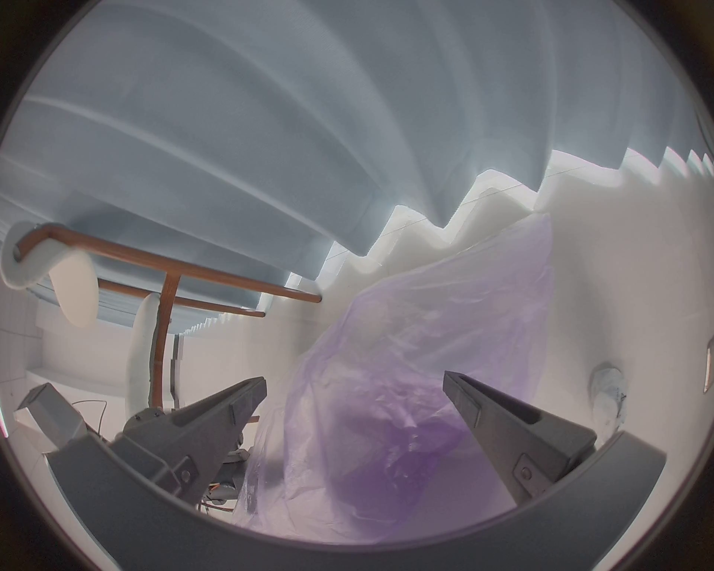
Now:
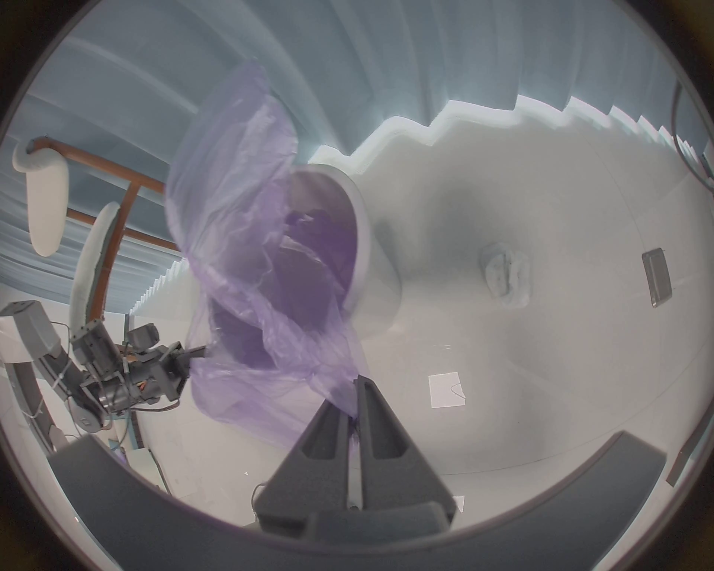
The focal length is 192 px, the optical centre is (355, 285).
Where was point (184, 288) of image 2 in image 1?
[238, 340]
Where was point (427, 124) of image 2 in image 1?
[536, 187]
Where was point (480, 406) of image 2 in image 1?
out of view
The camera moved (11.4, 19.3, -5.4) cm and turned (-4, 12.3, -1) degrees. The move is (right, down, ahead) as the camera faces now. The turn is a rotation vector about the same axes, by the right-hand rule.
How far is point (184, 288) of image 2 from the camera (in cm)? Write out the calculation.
Same point in image 1: (238, 340)
Lens distortion: too large to triangulate
Depth by eye ≈ 77.8 cm
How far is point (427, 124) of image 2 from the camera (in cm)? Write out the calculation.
Same point in image 1: (536, 187)
Lens distortion: too large to triangulate
Depth by eye ≈ 36.6 cm
